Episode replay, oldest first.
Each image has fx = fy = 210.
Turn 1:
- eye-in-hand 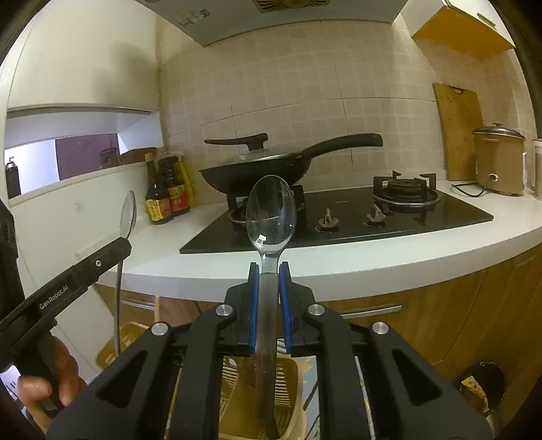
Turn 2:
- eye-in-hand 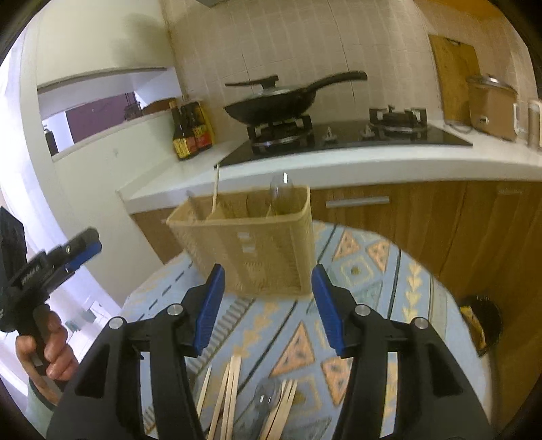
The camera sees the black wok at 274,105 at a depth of 20.7 inches.
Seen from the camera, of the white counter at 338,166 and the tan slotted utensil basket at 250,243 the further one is the white counter.
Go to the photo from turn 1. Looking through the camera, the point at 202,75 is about 29.2 inches away.
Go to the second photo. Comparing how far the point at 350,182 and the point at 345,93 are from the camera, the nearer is the point at 350,182.
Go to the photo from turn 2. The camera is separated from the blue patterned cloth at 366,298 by 10.1 inches.
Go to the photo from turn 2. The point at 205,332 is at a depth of 3.0 inches.
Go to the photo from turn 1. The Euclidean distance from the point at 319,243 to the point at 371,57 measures 32.8 inches.
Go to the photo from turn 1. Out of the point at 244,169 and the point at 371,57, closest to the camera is the point at 244,169.
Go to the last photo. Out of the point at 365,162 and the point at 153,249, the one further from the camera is the point at 153,249.
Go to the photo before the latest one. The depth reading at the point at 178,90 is 30.7 inches.
